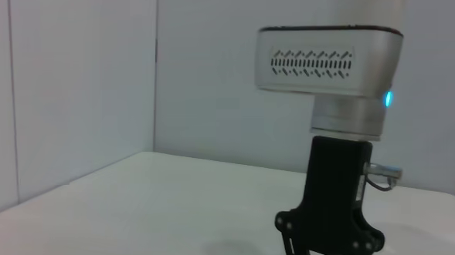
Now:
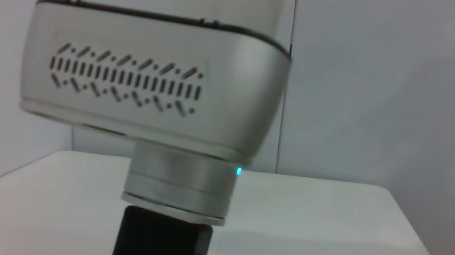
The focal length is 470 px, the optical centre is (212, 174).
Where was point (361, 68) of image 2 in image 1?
[433, 75]
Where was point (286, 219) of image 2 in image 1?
hidden
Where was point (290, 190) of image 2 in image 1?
hidden
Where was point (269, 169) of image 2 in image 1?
hidden
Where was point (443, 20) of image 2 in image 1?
out of view
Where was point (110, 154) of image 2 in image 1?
[184, 156]
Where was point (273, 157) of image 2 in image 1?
hidden
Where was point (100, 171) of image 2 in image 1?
[175, 171]
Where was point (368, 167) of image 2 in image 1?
[439, 174]
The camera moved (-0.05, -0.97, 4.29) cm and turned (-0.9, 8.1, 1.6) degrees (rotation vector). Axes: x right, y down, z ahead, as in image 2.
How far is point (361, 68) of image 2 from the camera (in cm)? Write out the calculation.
Same point in image 1: (433, 75)
Lens distortion: small
Corrected for the turn = (433, 75) rotated by (0.9, -8.1, -1.6) degrees = (354, 68)
Disparity in x = 354 - 361 = -7 px, too small to triangulate
Estimated depth: about 79.6 cm
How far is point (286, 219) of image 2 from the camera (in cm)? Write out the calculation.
Same point in image 1: hidden, so can't triangulate
Estimated depth: about 63.8 cm
